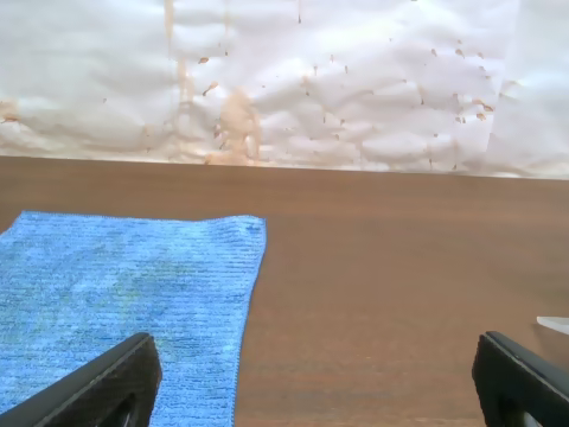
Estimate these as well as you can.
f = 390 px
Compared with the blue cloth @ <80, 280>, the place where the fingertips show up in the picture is lower.
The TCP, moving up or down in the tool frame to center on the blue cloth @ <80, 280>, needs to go 6 in down.
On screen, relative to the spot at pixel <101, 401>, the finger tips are higher.
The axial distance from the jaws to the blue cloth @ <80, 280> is 8 in.
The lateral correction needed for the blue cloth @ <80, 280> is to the left.
